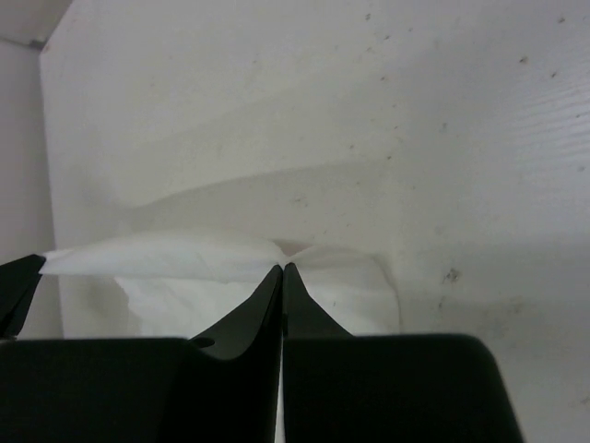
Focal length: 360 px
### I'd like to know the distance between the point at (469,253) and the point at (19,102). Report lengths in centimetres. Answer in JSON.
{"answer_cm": 87.6}

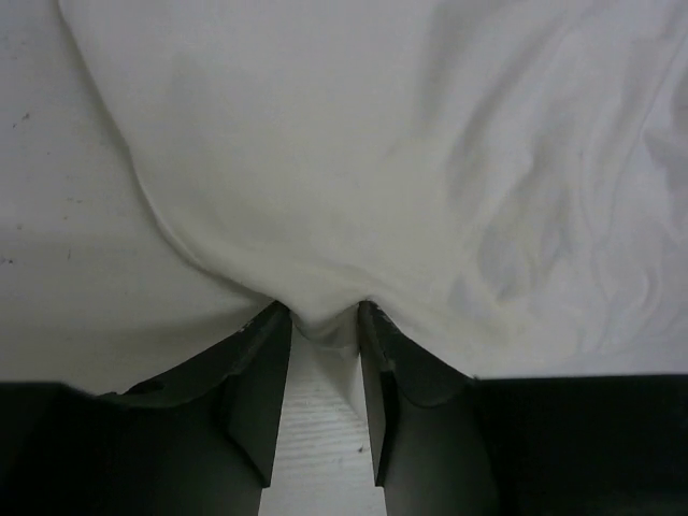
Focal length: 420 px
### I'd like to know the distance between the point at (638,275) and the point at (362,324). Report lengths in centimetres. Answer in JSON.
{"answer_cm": 15.4}

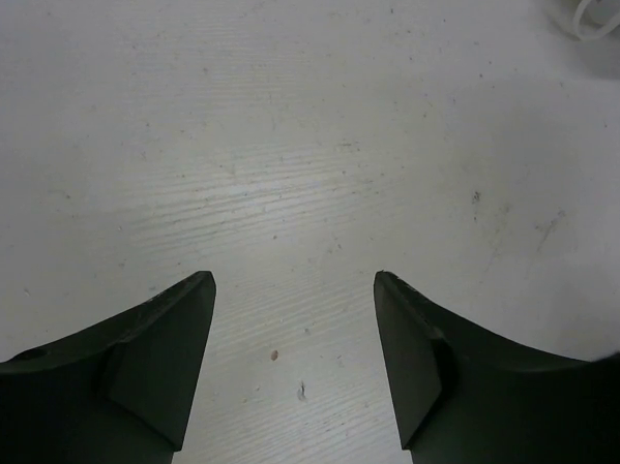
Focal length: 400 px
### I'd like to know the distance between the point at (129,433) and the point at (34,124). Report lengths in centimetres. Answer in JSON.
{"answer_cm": 19.0}

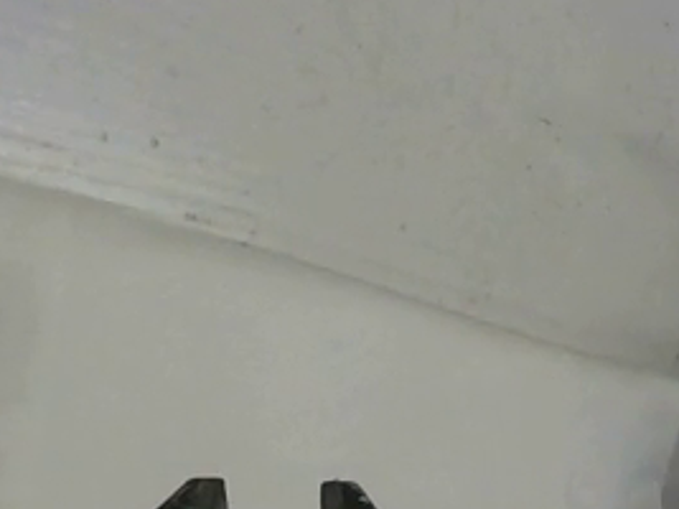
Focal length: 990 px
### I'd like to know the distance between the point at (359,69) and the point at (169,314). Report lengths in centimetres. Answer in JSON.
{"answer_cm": 9.9}

